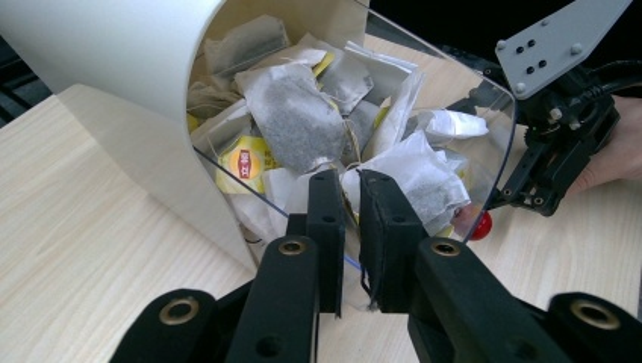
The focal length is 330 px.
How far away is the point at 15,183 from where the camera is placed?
320mm

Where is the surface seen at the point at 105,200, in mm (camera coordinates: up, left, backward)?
(-18, 203, -307)

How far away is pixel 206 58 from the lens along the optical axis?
0.191 m

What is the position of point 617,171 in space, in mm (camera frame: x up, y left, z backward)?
(8, -222, -244)

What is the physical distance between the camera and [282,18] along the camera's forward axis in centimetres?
21.0

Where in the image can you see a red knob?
(480, 224)

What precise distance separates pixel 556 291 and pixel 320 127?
9.26 inches

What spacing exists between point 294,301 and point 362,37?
17.6 centimetres

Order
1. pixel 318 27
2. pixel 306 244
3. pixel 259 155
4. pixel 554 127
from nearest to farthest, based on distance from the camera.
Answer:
pixel 306 244 → pixel 259 155 → pixel 318 27 → pixel 554 127

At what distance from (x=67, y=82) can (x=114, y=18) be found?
0.249 ft

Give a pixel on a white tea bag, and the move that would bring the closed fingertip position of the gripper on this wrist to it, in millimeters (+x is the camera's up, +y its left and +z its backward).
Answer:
(424, 177), offset (9, -35, -27)

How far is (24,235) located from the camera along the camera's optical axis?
289mm

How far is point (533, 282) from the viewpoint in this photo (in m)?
0.258

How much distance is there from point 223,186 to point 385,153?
75 millimetres

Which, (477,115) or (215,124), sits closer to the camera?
(215,124)

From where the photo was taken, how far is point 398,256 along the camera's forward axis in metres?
0.080

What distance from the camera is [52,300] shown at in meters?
0.257

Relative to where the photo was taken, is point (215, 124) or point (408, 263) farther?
point (215, 124)

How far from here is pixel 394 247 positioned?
8.0cm
